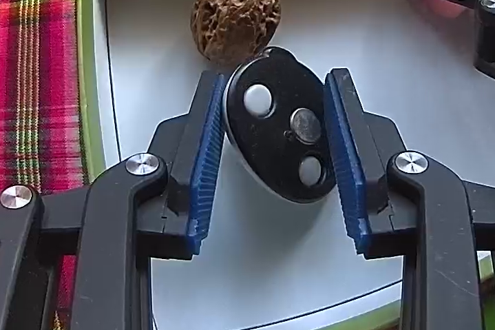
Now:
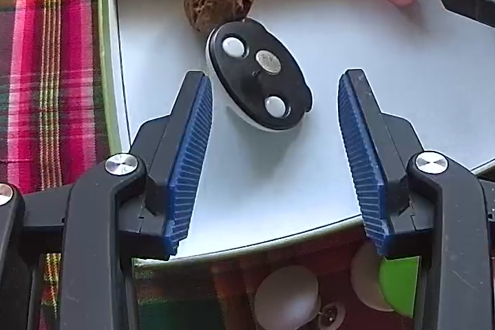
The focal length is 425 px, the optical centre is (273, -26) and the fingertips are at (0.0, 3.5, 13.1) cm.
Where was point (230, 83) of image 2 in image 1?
[251, 149]
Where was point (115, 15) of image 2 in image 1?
[103, 35]
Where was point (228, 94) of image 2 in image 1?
[248, 162]
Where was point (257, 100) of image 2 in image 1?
[286, 169]
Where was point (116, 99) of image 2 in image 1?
[104, 142]
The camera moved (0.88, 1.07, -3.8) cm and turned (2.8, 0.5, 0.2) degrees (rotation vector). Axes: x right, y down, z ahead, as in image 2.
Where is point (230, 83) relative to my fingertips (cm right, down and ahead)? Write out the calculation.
Same point in image 1: (251, 149)
Lens distortion: significant, but it mostly cancels in the depth
With the camera's turn undone = (251, 149) rotated by (-2.8, -0.5, -0.2) degrees = (247, 174)
Disparity in y = 174 − 83 = 91 px
Pixels from centre = 174 − (-26) = 200 px
Depth = (focal length × move down − pixels from centre × move ahead) ÷ disparity = (425 × 1.07 − 200 × (-3.8)) ÷ 91 = (454.75 − (-760)) ÷ 91 = 1214.75 ÷ 91 = 13.3 cm
Right of the camera = (x − centre x) × depth ÷ focal length = (230 − 273) × 13.3 ÷ 425 = -1.3 cm
Down from the camera = (y − centre y) × depth ÷ focal length = (83 − (-26)) × 13.3 ÷ 425 = 3.4 cm
From the fingertips = (right, down, depth) − fingertips = (-1.3, 3.4, 13.3) − (0.0, 3.5, 13.1) = (-1.3, -0.1, 0.2) cm
Would the fingertips close on that exact spot? yes
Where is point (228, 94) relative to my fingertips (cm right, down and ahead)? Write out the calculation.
Same point in image 1: (248, 162)
Lens distortion: significant, but it mostly cancels in the depth
With the camera's turn undone = (248, 162) rotated by (-2.8, -0.5, -0.2) degrees = (244, 188)
Disparity in y = 188 − 94 = 94 px
Pixels from centre = 188 − (-26) = 214 px
Depth = (focal length × move down − pixels from centre × move ahead) ÷ disparity = (425 × 1.07 − 214 × (-3.8)) ÷ 94 = (454.75 − (-813.2)) ÷ 94 = 1267.95 ÷ 94 = 13.5 cm
Right of the camera = (x − centre x) × depth ÷ focal length = (228 − 273) × 13.5 ÷ 425 = -1.4 cm
Down from the camera = (y − centre y) × depth ÷ focal length = (94 − (-26)) × 13.5 ÷ 425 = 3.8 cm
From the fingertips = (right, down, depth) − fingertips = (-1.4, 3.8, 13.5) − (0.0, 3.5, 13.1) = (-1.4, 0.3, 0.4) cm
Would the fingertips close on that exact spot? yes
